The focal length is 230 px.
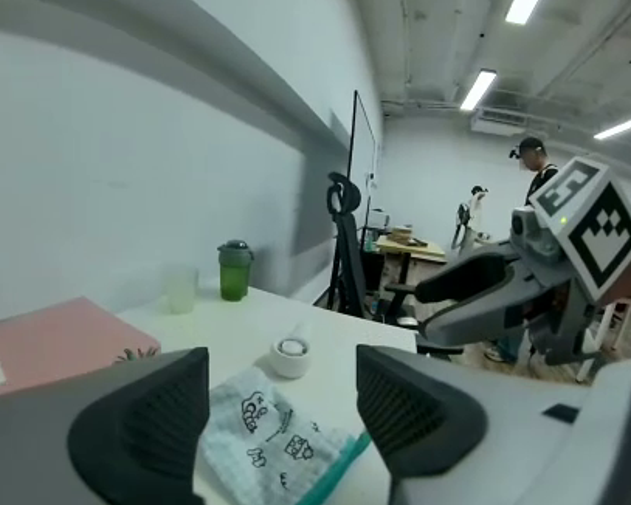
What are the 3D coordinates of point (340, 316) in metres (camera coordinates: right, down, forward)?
(0.063, 0.162, 0.583)

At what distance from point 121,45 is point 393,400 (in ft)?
2.33

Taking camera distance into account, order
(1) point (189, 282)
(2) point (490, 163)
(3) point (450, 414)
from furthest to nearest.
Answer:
(2) point (490, 163) → (1) point (189, 282) → (3) point (450, 414)

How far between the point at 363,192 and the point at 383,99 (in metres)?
2.78

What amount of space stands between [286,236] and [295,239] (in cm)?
15.2

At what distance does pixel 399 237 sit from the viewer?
2175mm

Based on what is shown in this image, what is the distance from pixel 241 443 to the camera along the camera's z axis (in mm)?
207

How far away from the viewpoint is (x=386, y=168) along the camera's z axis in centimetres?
418.5

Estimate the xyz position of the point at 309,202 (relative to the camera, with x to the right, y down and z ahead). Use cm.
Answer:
(-3.9, -34.4, 156.5)

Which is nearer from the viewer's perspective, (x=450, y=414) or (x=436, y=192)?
(x=450, y=414)

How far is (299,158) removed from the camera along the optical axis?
1297 mm

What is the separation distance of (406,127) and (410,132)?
109mm

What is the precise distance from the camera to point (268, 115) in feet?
2.98

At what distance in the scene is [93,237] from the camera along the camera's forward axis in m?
0.37

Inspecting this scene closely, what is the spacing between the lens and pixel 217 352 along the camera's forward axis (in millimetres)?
376

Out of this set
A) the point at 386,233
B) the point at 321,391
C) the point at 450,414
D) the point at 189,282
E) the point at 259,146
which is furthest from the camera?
the point at 386,233

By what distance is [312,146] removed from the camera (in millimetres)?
1434

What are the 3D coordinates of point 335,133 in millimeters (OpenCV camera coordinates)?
(141, -746, 1372)

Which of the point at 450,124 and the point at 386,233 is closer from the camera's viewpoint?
the point at 386,233

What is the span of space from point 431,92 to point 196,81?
4.12m

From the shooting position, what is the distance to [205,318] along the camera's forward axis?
47.1 centimetres

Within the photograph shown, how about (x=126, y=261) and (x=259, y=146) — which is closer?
(x=126, y=261)

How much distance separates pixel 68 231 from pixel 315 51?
1205 mm
